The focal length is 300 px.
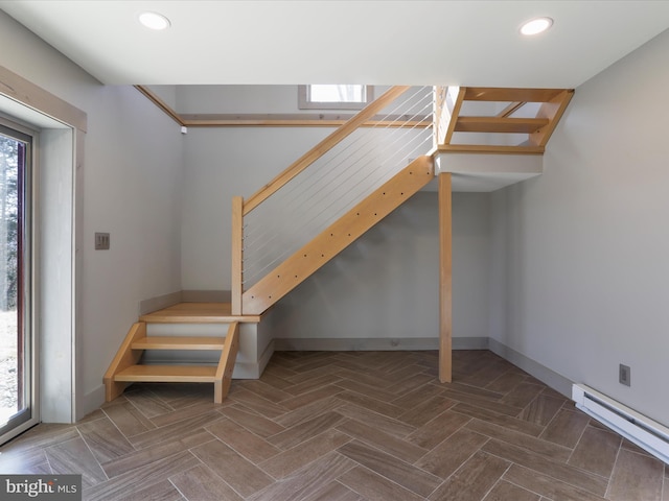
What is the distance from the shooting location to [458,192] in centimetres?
366

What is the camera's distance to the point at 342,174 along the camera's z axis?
3.56m

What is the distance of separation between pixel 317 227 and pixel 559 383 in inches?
105

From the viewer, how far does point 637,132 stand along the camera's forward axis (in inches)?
75.3

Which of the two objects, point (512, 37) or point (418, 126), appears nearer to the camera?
point (512, 37)

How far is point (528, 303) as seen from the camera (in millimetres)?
2920

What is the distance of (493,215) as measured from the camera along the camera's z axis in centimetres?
356

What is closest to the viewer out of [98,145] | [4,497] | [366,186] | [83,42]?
[4,497]

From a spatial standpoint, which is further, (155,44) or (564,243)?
(564,243)

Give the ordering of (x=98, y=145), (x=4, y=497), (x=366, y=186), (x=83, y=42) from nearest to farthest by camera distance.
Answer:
(x=4, y=497)
(x=83, y=42)
(x=98, y=145)
(x=366, y=186)

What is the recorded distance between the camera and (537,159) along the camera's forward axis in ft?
8.83

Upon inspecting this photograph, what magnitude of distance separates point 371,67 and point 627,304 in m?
2.28

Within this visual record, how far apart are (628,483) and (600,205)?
1669mm

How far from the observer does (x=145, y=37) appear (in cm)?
174

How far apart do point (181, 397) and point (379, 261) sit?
2361mm

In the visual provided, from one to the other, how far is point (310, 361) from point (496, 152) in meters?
2.67

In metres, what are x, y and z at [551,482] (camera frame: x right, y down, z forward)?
(1.06, 1.13, 1.48)

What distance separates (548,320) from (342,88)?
3.33 m

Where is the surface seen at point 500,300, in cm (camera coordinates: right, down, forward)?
(186, 56, 340)

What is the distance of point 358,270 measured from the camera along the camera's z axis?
11.8 feet

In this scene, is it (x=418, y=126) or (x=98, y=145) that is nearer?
(x=98, y=145)

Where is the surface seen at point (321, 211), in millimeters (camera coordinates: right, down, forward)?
(-153, -458, 3541)

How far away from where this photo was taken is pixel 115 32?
5.59ft
